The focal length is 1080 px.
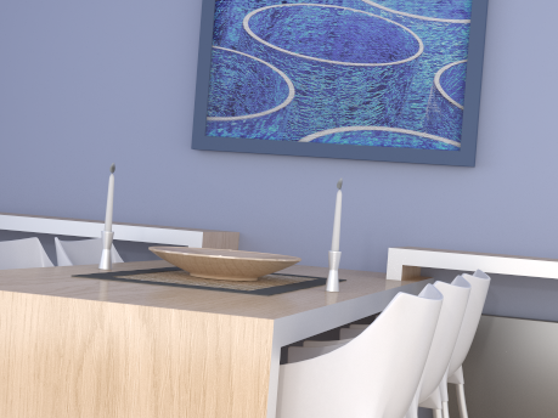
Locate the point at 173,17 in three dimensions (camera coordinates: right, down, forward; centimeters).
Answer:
(-48, -87, 492)

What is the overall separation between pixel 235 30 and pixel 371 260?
1173 millimetres

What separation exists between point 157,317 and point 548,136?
2.52 metres

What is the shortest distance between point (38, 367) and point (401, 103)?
2467mm

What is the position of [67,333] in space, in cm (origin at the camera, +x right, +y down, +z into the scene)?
(-48, 28, 246)

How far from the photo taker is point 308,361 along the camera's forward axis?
246 centimetres

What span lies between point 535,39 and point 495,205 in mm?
707

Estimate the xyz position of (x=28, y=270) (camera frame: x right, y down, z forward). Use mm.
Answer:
(-742, 182, 3199)

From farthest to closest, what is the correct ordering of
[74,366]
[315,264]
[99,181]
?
[99,181], [315,264], [74,366]

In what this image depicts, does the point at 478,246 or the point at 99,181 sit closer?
the point at 478,246

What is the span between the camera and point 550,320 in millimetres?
4416

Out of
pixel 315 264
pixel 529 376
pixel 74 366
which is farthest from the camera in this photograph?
pixel 315 264

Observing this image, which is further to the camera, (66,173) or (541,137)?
(66,173)

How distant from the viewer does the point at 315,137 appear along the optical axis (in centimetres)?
465

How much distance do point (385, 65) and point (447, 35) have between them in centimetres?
28

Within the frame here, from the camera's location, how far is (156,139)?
4.94 m

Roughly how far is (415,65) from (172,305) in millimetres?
2380

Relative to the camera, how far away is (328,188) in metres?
4.70

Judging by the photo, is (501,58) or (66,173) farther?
(66,173)

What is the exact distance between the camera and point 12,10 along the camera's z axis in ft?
16.9

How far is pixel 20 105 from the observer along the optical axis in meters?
5.14

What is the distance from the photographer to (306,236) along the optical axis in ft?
15.5

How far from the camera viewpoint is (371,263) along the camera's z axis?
4637 mm
